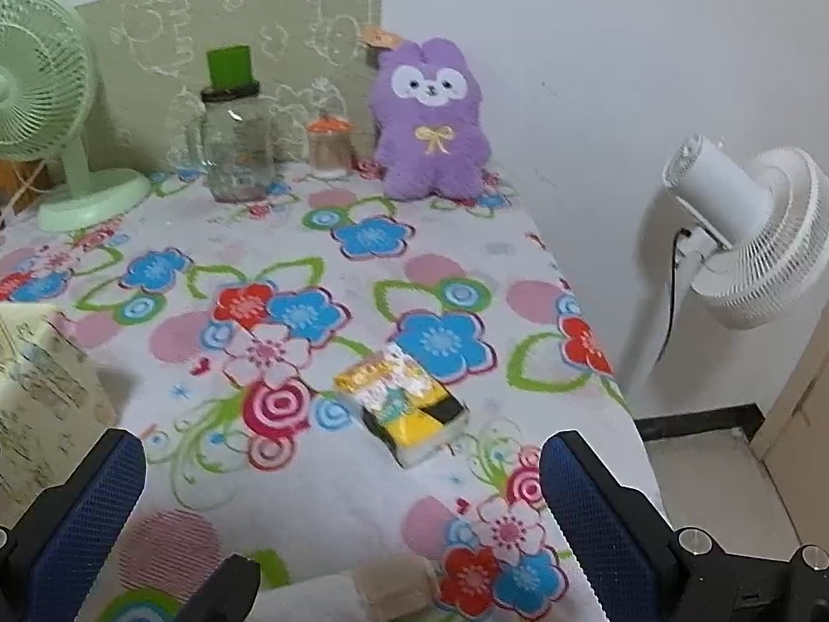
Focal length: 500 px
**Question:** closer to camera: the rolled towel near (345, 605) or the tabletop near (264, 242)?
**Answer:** The rolled towel is the nearer one.

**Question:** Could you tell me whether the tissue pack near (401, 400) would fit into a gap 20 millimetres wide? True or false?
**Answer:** false

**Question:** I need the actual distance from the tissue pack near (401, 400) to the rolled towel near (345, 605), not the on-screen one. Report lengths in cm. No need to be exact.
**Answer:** Just about 12 centimetres.

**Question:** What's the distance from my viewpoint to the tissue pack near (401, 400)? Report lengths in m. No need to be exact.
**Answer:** I'd estimate 0.28 metres.

